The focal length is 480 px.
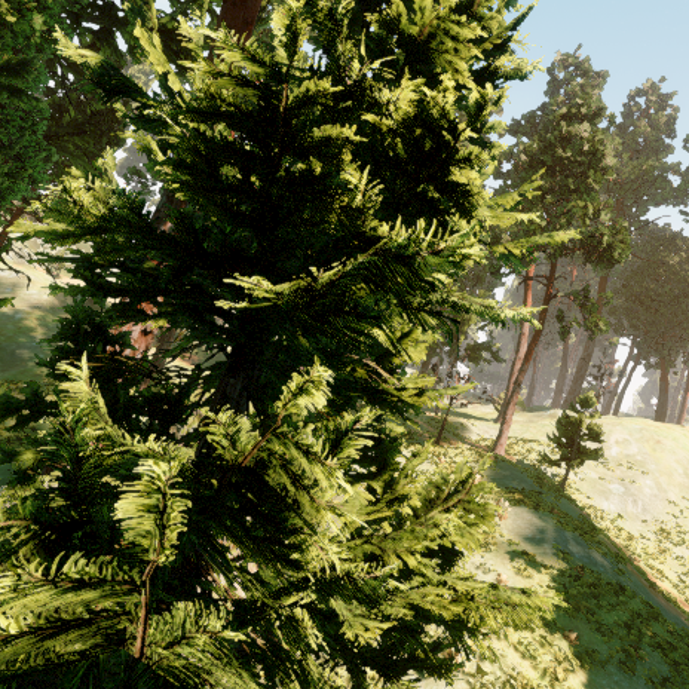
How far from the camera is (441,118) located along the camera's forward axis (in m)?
3.19

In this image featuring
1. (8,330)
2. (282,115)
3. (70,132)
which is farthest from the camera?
(8,330)

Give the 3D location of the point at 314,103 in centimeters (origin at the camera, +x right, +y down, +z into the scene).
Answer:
(-19, -153, 289)

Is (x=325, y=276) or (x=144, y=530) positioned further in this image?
(x=325, y=276)

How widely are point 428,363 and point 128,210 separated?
4976cm

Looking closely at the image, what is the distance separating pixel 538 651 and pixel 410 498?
9.55 meters

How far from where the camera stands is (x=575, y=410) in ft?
91.6

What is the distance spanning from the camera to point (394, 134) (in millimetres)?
3348

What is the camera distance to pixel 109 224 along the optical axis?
3279mm

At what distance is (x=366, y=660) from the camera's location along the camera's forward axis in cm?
653

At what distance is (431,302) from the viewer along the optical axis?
3.60 m

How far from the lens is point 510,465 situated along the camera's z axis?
25735 millimetres

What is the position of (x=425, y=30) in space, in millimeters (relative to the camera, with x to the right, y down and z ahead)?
(692, -2680, 3825)

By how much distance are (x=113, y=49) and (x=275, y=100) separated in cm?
2830

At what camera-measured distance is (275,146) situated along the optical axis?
3152mm

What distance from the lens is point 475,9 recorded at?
16.8 feet

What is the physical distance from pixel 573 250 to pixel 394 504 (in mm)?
28457

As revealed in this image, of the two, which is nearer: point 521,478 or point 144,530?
point 144,530

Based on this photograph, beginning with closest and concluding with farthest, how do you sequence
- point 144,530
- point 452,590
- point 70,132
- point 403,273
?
point 144,530, point 403,273, point 452,590, point 70,132

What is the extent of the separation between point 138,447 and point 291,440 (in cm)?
83

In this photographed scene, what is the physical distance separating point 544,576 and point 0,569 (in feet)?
59.5

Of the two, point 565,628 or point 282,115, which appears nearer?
point 282,115

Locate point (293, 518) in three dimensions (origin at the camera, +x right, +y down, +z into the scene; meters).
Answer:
(-0.36, 1.24, 3.56)
